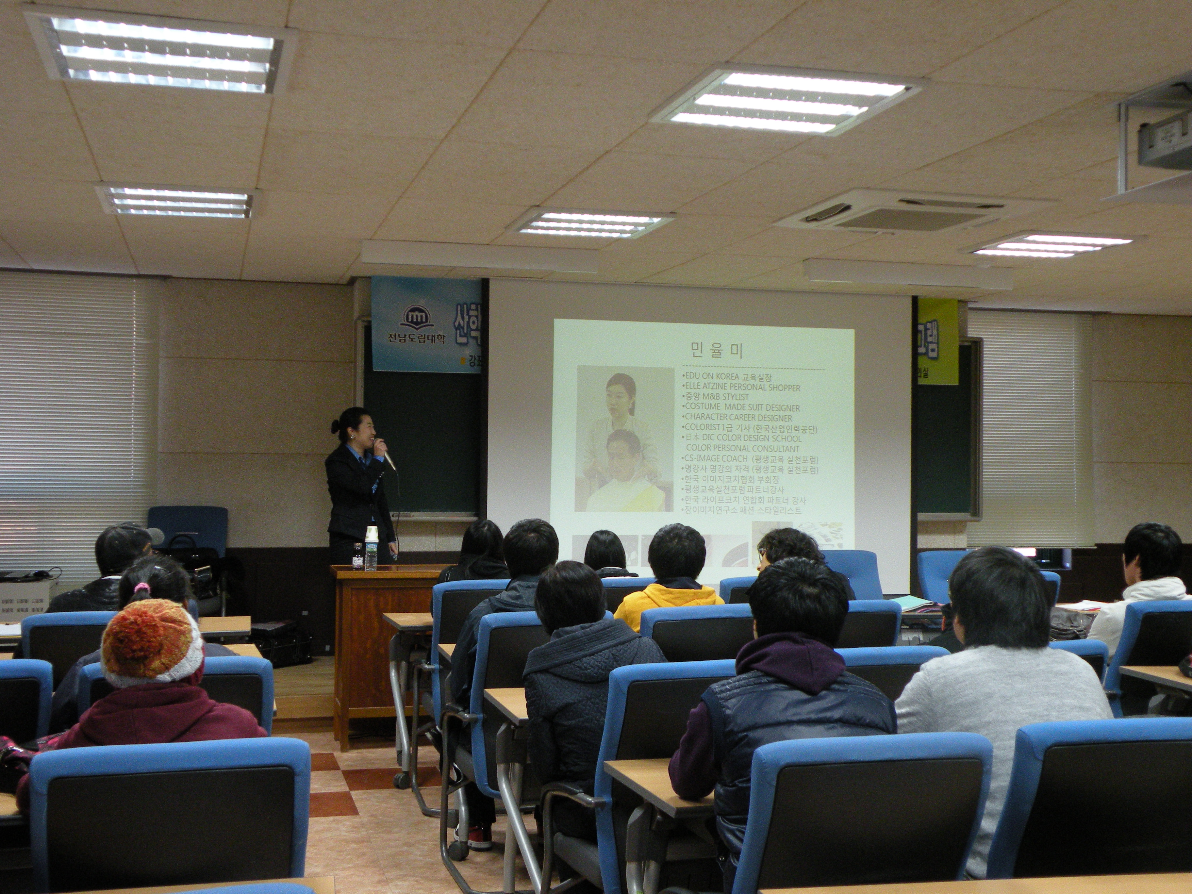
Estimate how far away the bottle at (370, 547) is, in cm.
738.2
